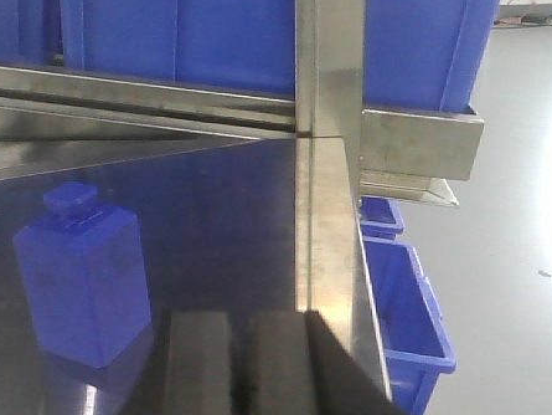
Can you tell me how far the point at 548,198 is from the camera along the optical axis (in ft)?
8.264

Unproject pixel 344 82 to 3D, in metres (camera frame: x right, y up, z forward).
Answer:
(0.065, 0.118, 0.580)

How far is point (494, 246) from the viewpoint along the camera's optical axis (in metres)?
2.203

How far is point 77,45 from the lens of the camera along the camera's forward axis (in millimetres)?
641

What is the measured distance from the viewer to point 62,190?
0.299 metres

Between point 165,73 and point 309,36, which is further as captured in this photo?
point 165,73

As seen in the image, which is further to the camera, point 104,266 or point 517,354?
point 517,354

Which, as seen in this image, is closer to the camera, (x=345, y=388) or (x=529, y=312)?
(x=345, y=388)

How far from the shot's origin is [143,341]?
324mm

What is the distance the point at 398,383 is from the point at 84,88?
27.08 inches

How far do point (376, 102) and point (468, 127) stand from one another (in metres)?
0.097

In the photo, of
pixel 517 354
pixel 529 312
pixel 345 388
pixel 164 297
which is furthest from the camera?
pixel 529 312

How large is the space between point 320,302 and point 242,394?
28.7 centimetres

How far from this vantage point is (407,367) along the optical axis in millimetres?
984

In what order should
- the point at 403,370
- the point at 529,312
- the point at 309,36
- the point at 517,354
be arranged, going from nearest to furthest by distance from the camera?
1. the point at 309,36
2. the point at 403,370
3. the point at 517,354
4. the point at 529,312

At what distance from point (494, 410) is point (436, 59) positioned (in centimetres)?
115.7

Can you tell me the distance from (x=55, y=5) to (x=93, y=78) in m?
0.137

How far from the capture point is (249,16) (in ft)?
2.032

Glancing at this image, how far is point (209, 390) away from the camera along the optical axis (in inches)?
3.55

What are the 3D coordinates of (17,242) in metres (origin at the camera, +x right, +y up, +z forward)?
(-0.127, -0.018, 0.297)

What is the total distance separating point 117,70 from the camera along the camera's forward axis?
65.1 cm

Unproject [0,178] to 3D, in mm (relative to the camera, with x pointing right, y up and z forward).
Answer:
(-244, 26, 533)

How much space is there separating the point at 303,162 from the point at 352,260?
15.9 centimetres
